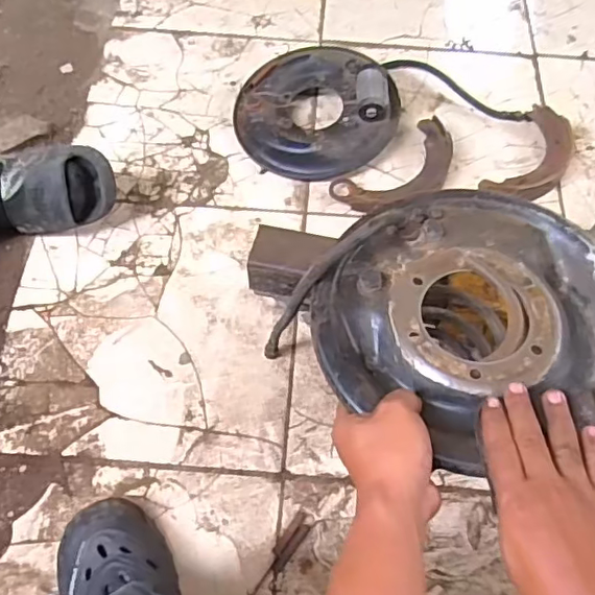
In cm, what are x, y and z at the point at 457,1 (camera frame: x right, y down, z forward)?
(31.6, -58.4, 117.7)

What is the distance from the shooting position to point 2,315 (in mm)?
842

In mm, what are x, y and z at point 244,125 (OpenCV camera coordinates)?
(-87, -285, 992)

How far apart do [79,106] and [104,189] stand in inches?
11.11

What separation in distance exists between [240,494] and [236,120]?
23.78 inches

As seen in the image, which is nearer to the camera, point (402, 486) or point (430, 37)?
point (402, 486)

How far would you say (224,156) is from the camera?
98.0cm

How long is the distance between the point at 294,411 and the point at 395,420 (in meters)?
0.370

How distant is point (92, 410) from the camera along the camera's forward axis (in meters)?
0.778

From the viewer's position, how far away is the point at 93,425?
77.1 cm

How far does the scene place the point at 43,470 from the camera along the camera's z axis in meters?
0.744

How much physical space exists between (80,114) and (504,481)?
91.2 cm

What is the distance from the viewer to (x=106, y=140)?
996 mm

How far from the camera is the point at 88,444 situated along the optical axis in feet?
2.482

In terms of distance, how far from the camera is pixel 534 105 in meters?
1.015

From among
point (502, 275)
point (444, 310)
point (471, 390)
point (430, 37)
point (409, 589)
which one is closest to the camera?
point (409, 589)

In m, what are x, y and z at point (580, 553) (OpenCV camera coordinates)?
(0.167, 0.151, 0.352)

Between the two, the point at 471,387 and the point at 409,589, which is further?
the point at 471,387

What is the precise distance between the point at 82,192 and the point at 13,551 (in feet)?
1.516

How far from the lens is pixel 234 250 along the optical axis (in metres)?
0.892

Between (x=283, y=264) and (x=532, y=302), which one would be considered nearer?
(x=532, y=302)

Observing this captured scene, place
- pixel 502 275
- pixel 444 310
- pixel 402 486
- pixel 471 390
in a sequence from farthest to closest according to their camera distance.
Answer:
pixel 444 310
pixel 502 275
pixel 471 390
pixel 402 486

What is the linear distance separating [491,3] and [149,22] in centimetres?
66.6
